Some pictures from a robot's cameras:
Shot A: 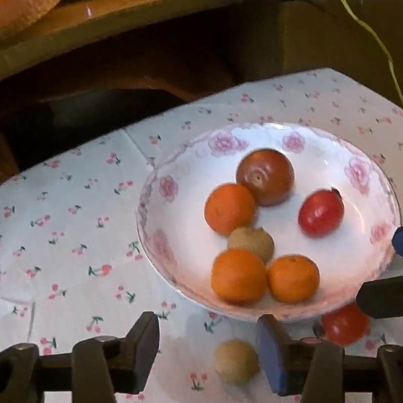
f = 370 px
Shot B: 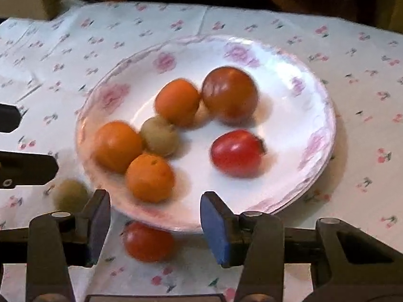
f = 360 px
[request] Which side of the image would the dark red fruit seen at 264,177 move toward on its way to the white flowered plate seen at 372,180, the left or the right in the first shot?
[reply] right
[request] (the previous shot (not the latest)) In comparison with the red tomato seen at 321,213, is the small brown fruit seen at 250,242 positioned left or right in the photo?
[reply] left
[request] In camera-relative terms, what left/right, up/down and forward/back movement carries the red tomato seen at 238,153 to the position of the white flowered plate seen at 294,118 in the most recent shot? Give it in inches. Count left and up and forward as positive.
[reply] (-2.0, +0.8, +1.3)
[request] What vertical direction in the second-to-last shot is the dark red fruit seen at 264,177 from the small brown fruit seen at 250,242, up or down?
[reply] up
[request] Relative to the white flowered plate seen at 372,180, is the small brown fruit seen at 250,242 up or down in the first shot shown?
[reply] down
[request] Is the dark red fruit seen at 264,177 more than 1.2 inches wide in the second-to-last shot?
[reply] yes
